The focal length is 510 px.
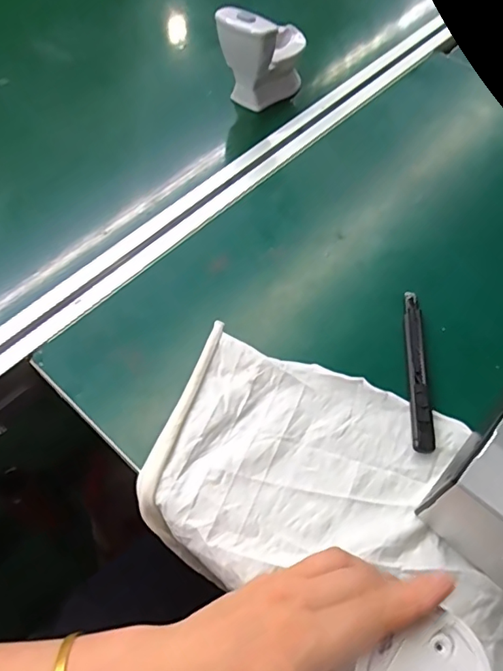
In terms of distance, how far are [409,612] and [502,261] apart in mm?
955

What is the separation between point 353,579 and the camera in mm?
270

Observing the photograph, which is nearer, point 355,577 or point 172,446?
point 355,577

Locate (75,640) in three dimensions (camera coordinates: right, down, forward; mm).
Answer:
(-96, 166, 279)

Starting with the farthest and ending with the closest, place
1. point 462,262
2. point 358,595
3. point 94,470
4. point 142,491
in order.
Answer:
1. point 462,262
2. point 94,470
3. point 142,491
4. point 358,595

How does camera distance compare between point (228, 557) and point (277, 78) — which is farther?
point (277, 78)

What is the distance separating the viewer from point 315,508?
1.127 feet

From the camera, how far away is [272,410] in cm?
37.9

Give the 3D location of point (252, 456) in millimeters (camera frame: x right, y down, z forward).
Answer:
(1, 85, 360)

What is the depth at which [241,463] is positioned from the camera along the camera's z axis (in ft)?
1.17

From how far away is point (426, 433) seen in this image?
0.36 metres

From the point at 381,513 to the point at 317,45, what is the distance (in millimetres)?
2278

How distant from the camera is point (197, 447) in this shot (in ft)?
1.19

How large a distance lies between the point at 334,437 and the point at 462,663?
0.15 m

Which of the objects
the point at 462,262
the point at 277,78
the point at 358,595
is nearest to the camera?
the point at 358,595

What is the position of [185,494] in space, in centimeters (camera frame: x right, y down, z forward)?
(-4.4, 10.8, 34.7)

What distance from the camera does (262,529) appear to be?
13.21 inches

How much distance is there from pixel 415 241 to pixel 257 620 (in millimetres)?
967

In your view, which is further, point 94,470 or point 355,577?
point 94,470

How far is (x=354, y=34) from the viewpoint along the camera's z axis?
2.21 metres

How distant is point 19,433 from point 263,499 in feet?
1.92

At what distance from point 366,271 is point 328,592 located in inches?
35.87

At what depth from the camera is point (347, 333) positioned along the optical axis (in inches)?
45.16
